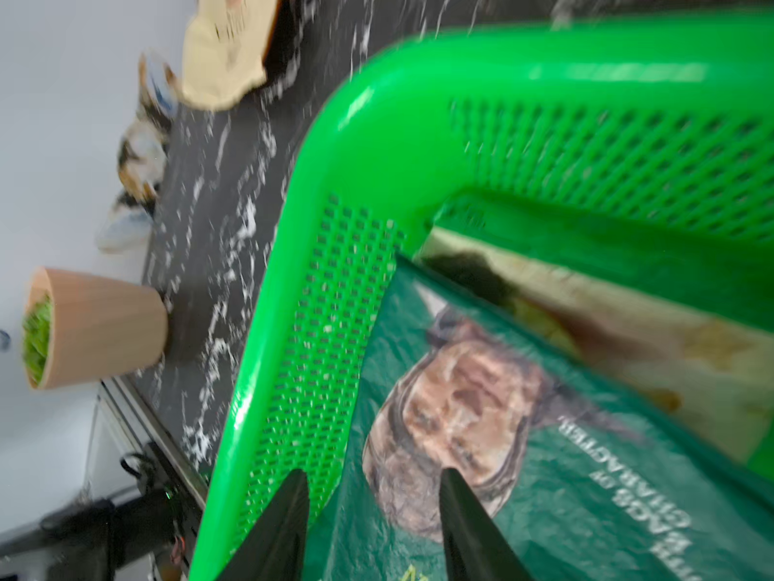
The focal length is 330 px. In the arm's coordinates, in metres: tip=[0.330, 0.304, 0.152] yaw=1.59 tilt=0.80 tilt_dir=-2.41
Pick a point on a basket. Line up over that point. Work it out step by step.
Basket: pixel (643, 151)
Spot straight below the gripper: (376, 484)
Gap right in the image ≈ 0.073 m
Gap up in the image ≈ 0.102 m
Image right, in the arm's axes = (cos(yaw), sin(yaw)) = (cos(1.59), sin(1.59)) = (-0.019, 1.000)
Image up, in the arm's axes = (-sin(yaw), cos(yaw)) = (-1.000, -0.019)
Move = gap right * image right + gap up * image up = 0.073 * (-0.019, 1.000) + 0.102 * (-1.000, -0.019) = (-0.103, 0.071) m
New position = tip + move = (0.330, 0.304) + (-0.103, 0.071) = (0.227, 0.375) m
Distance to move = sqrt((-0.103)^2 + 0.071^2) = 0.125 m
Lined up to begin with (within 0.02 m)? 0.125 >= 0.02, so no
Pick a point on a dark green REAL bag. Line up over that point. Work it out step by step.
Dark green REAL bag: pixel (614, 503)
Spot straight below the gripper: (376, 484)
Gap right in the image ≈ 0.058 m
Gap up in the image ≈ -0.022 m
Image right, in the arm's axes = (cos(yaw), sin(yaw)) = (cos(1.59), sin(1.59)) = (-0.019, 1.000)
Image up, in the arm's axes = (-sin(yaw), cos(yaw)) = (-1.000, -0.019)
Move = gap right * image right + gap up * image up = 0.058 * (-0.019, 1.000) + (-0.022) * (-1.000, -0.019) = (0.021, 0.058) m
New position = tip + move = (0.330, 0.304) + (0.021, 0.058) = (0.351, 0.362) m
Distance to move = sqrt(0.021^2 + 0.058^2) = 0.062 m
Lined up to begin with (within 0.02 m)? 0.062 >= 0.02, so no
